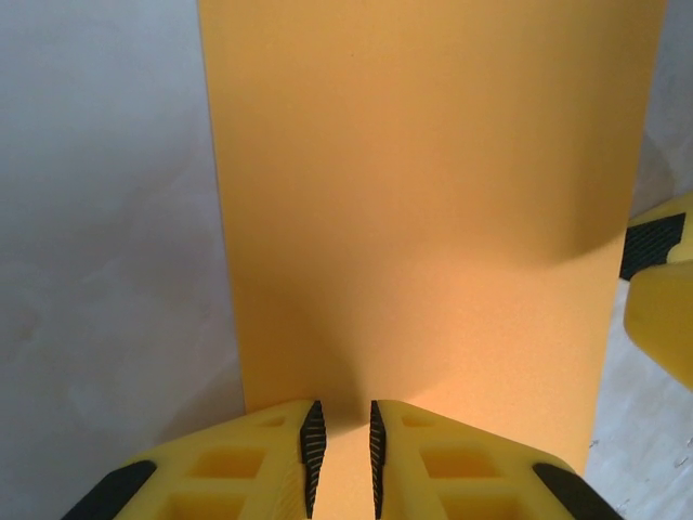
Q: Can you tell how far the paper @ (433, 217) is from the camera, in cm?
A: around 9.2 centimetres
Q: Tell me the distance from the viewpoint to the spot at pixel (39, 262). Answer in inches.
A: around 2.5 inches
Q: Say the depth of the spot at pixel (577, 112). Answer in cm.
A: around 10.0 centimetres
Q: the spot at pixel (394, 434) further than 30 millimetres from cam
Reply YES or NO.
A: YES
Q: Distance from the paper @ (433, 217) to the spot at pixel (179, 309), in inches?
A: around 2.1 inches
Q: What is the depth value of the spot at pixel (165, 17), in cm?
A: around 6.1 centimetres
